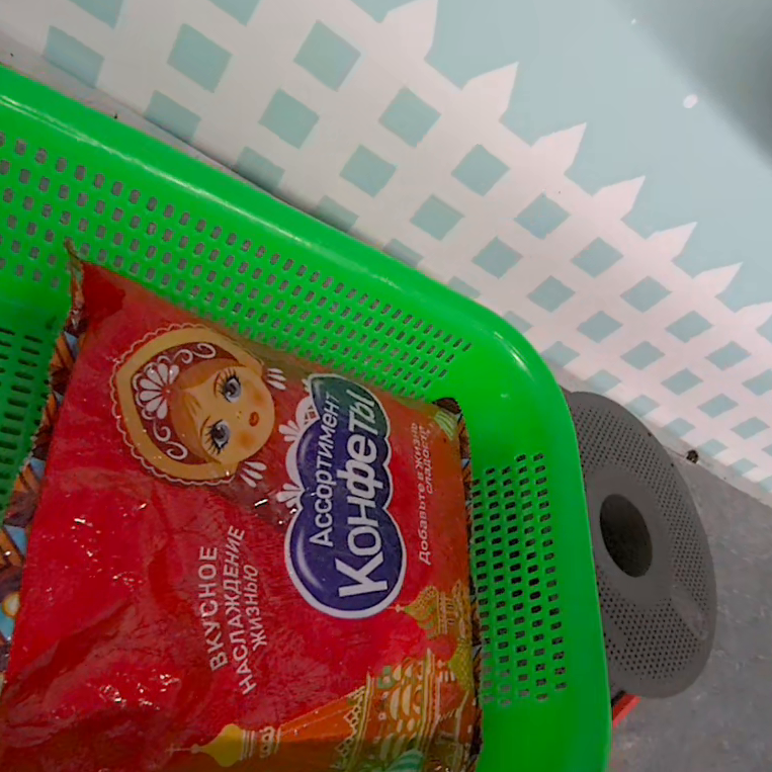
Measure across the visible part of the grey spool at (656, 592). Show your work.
Physical size ≈ 18.8 cm
Opposite edges: (630, 412), (672, 694)
Size in pixels = √((672 - 630)² + (694 - 412)²) = 285 px
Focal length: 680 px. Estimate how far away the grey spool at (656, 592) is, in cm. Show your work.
Distance = focal length × physical size / size in pixels = 680 × 18.8 / 285 = 44.9 cm
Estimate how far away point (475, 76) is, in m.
0.413
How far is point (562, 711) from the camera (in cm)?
34.5
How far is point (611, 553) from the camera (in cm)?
48.3
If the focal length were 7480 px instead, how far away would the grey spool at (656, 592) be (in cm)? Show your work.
Distance = focal length × physical size / size in pixels = 7480 × 18.8 / 285 = 493.4 cm
